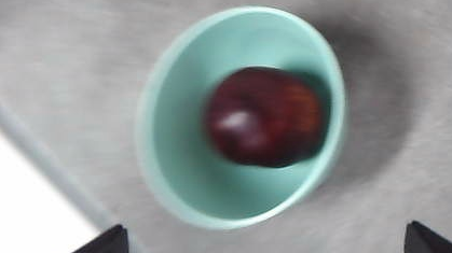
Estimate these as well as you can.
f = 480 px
Relative to the end effector, the teal bowl at (208, 191) falls on the left.
Relative to the camera, the teal bowl at (208, 191) sits at a depth of 27.8 cm.
